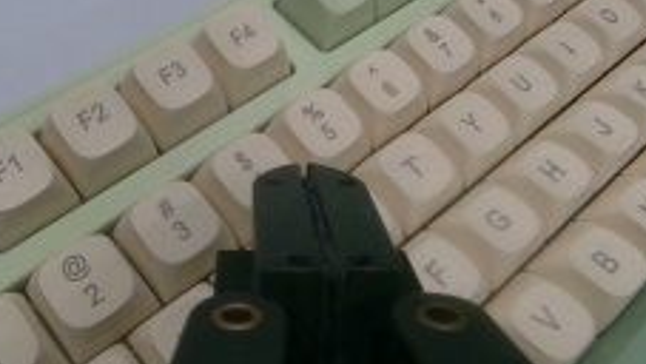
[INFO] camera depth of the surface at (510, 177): 136mm
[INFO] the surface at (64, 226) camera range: 113mm
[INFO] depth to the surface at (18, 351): 95mm
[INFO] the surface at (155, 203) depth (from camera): 112mm
